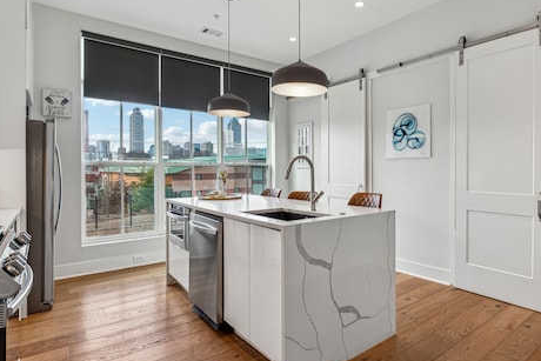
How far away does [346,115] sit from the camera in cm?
453

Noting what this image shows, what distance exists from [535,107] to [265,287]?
2721 mm

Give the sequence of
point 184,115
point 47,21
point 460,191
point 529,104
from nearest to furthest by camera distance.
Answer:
point 529,104
point 460,191
point 47,21
point 184,115

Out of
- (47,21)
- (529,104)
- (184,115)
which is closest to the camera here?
(529,104)

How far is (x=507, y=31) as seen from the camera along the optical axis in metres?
2.77

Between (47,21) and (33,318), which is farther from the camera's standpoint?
(47,21)

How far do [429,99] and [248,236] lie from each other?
106 inches

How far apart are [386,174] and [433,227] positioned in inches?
34.5

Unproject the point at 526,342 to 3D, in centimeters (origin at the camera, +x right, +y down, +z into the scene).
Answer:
(182, 115, 214)

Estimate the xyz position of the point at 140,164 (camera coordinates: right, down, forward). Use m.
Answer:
(-1.69, -0.22, 4.57)

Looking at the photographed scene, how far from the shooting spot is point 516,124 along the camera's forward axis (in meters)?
2.72

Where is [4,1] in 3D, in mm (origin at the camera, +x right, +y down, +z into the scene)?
(-2169, -1477, 2960)

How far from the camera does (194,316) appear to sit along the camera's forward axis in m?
2.85

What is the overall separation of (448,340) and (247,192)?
3.87m

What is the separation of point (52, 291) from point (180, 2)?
3.13 meters

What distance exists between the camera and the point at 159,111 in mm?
4645

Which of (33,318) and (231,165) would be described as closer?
(33,318)

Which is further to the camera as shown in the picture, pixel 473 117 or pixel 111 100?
pixel 111 100

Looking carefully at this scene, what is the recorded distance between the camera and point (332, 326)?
1989mm

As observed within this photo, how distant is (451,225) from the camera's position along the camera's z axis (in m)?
3.27

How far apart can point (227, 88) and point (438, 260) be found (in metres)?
3.83

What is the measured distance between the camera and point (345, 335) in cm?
205

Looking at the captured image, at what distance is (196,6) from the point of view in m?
3.78
